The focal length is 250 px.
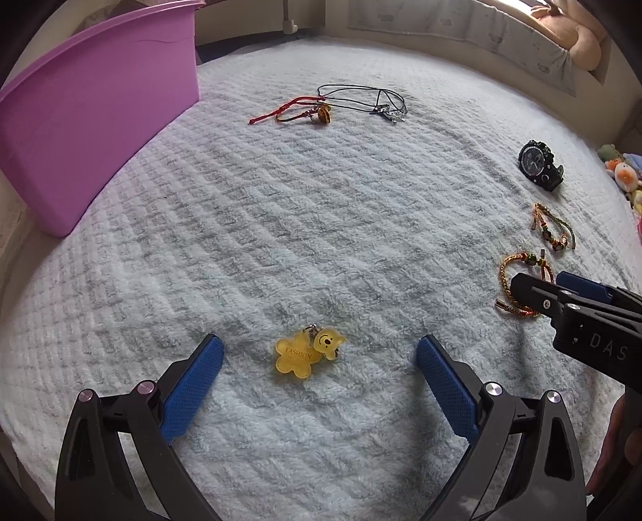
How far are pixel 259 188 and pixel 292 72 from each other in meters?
0.349

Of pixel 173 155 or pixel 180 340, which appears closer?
pixel 180 340

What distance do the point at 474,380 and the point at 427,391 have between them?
0.100 ft

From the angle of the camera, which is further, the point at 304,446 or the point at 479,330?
the point at 479,330

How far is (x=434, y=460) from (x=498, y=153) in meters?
0.313

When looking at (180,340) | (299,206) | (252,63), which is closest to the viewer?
(180,340)

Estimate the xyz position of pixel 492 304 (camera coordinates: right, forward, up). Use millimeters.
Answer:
(100, 117, -21)

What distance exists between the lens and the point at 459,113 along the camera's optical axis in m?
0.271

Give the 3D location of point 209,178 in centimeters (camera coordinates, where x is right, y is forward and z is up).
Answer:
(-9.0, 17.5, 7.3)

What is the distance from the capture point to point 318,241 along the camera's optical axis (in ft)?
0.459

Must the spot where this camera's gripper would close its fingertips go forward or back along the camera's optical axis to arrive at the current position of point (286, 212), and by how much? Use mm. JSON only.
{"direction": "forward", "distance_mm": 22}

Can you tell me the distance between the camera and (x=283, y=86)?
292mm

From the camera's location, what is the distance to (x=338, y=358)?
10.5 centimetres

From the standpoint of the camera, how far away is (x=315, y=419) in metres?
0.091

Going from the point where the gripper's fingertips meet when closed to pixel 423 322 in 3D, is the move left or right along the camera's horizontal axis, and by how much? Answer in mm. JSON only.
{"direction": "right", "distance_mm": 51}

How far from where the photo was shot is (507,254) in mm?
136

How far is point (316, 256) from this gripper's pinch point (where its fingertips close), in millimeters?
41

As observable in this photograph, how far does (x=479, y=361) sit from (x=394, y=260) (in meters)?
0.073

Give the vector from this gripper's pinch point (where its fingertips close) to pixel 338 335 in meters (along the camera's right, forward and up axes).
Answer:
(0.007, -0.026, 0.005)

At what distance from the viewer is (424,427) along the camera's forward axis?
0.284 ft

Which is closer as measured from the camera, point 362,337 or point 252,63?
point 362,337

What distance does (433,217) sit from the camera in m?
0.151

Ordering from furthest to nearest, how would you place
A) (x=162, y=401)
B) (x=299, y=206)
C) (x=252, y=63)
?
(x=252, y=63)
(x=299, y=206)
(x=162, y=401)

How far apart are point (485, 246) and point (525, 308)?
1.99 inches

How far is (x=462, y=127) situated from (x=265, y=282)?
31.1 cm

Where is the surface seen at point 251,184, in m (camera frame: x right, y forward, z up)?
(-0.051, 0.168, 0.062)

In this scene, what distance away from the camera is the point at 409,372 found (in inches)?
3.98
